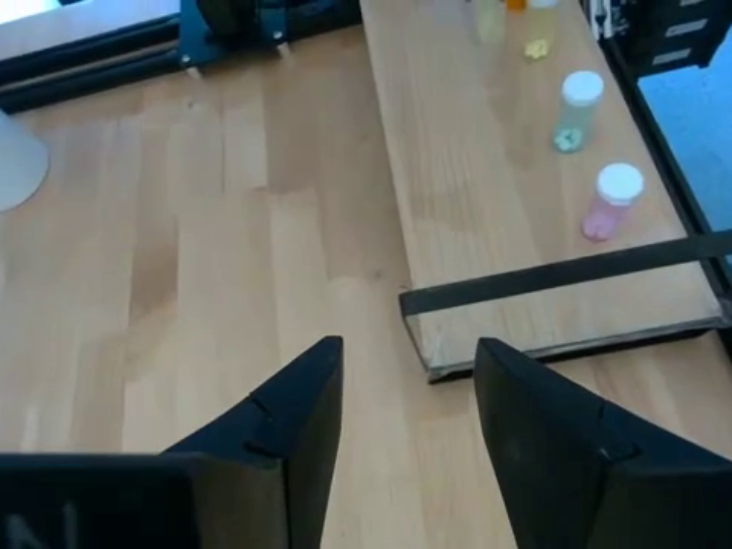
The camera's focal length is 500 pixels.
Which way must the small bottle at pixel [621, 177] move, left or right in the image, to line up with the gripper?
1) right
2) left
2
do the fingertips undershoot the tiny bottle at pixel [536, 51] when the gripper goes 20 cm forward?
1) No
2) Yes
2
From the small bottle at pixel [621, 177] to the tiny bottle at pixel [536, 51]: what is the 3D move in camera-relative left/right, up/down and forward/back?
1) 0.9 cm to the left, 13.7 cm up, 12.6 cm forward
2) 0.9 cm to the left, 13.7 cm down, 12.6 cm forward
1
